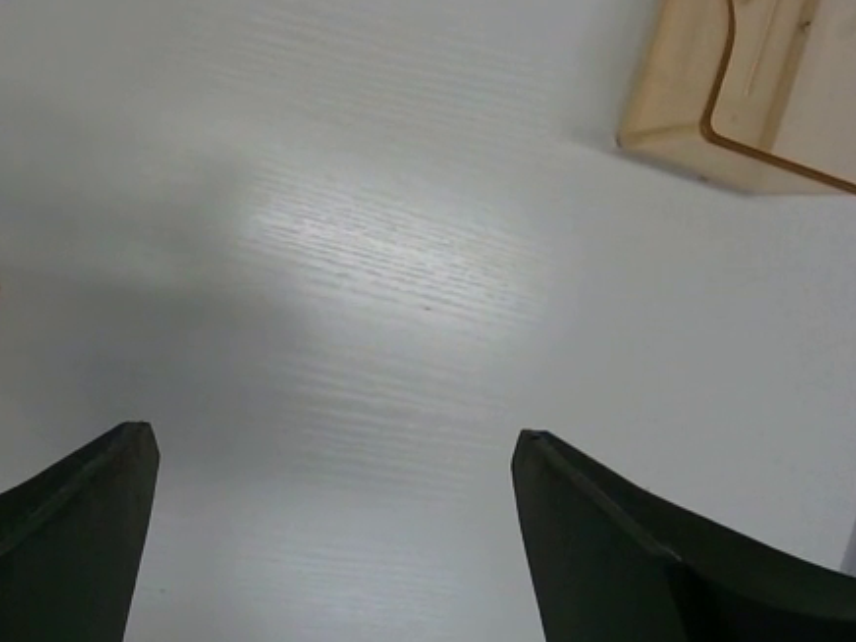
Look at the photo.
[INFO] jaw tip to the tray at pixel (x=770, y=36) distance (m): 0.291
